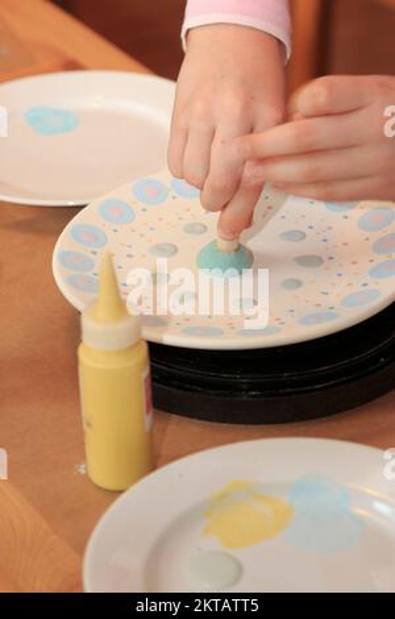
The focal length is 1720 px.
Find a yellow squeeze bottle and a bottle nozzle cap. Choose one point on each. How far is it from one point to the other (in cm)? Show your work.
Yellow squeeze bottle: pixel (115, 387), depth ~ 89.5 cm
Bottle nozzle cap: pixel (109, 314), depth ~ 88.3 cm
Difference across the image ~ 3.8 cm
Depth difference = 89.5 - 88.3 = 1.2 cm
Distance = sqrt(difference across the image**2 + depth difference**2) = sqrt(3.8**2 + 1.2**2) = 4.0 cm
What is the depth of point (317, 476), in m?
0.92
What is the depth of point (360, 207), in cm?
112.5
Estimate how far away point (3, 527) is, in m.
0.93
